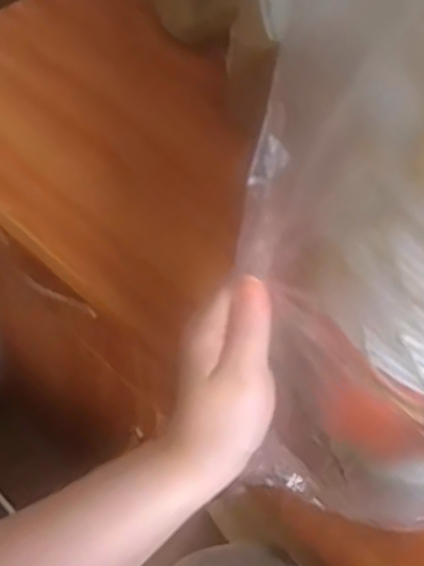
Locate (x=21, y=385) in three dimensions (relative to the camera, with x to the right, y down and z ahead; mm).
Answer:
(-297, 161, 1174)

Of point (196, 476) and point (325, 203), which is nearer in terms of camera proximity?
point (325, 203)

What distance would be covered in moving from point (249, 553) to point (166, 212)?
0.300m

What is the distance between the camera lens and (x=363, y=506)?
0.457 m

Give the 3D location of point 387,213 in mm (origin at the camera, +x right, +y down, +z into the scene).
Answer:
(69, -27, 305)

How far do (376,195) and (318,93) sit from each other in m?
0.056

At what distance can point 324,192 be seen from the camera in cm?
34.2

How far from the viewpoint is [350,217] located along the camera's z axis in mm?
328

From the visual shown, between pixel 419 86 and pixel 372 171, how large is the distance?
0.161ft

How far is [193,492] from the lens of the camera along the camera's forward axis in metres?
0.429

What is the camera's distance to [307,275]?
0.371 meters

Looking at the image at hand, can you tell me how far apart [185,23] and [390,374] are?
1.488ft

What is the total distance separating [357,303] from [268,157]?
79 mm

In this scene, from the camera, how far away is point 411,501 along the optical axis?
452mm

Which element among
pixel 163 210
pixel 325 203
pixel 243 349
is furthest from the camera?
pixel 163 210

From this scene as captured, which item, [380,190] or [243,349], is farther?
[243,349]

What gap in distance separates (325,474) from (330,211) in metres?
0.199

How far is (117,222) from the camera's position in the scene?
0.613m

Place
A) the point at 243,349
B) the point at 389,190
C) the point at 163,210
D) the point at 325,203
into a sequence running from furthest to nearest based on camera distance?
the point at 163,210 > the point at 243,349 > the point at 325,203 > the point at 389,190

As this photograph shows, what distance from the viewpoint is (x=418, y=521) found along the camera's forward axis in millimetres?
461

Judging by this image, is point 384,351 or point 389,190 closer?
point 389,190

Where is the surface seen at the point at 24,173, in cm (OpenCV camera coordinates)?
(-14.7, -8.5, 60.7)

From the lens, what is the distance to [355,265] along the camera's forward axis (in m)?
0.337
